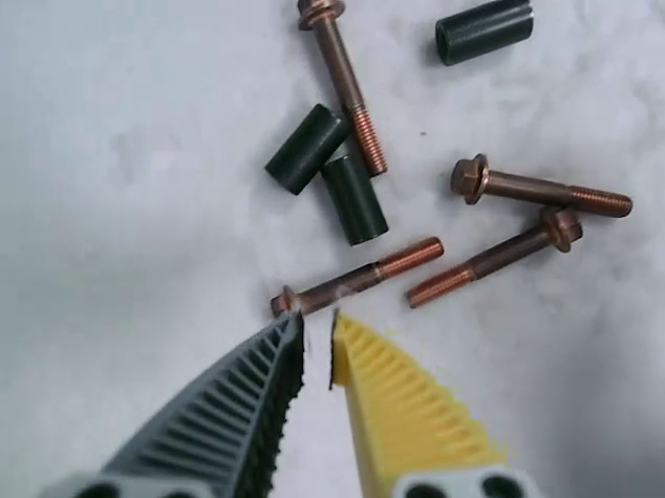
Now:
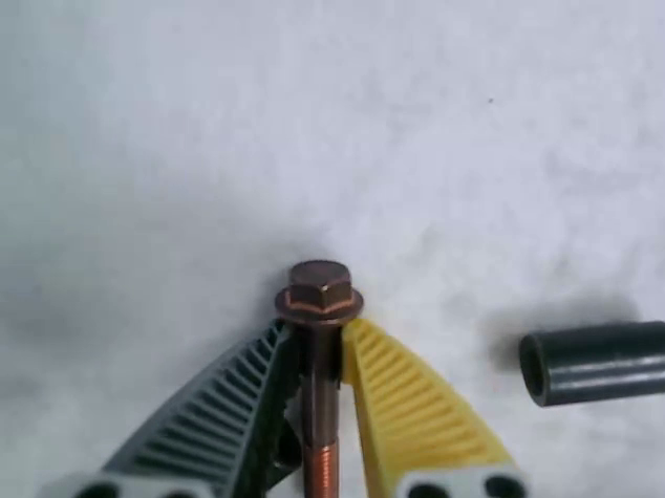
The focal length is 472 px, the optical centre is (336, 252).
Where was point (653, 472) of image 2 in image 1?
[557, 121]
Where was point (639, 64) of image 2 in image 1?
out of view
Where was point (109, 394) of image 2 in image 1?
[181, 138]
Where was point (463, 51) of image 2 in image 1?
out of view
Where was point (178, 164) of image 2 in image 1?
out of view
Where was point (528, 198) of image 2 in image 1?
out of view
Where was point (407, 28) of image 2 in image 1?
out of view
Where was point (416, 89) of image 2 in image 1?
out of view
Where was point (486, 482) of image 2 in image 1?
on the gripper
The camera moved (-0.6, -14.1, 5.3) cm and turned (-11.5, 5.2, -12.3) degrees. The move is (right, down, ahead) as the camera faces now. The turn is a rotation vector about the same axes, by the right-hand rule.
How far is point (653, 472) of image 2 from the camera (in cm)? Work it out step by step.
Match in image 1: (557, 121)
Lens distortion: small
Corrected for the turn = (557, 121) rotated by (11.5, -5.2, 12.3) degrees = (553, 69)
Disparity in y = 69 − 472 = -403 px
Pixels from centre = 69 − 252 = -183 px
Depth = (focal length × move down − pixels from centre × move ahead) / disparity = (472 × (-14.1) − (-183) × 5.3) / (-403) = (-6655.2 − (-969.9)) / (-403) = -5685.3 / (-403) = 14.1 cm
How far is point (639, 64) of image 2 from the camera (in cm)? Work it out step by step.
Match in image 1: out of view, so can't triangulate
Depth ≈ 10.7 cm
